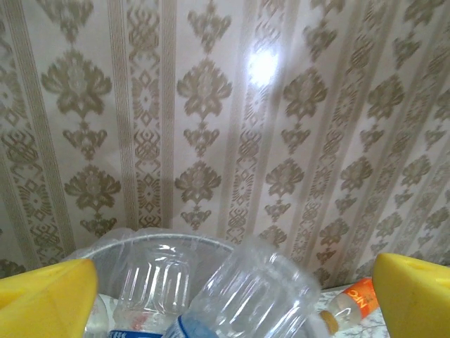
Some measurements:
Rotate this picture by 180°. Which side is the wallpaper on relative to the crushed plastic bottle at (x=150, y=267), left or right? Left
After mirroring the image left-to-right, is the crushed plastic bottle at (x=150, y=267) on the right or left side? Right
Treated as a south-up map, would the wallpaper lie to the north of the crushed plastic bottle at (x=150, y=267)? No
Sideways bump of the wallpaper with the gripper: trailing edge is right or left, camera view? Left
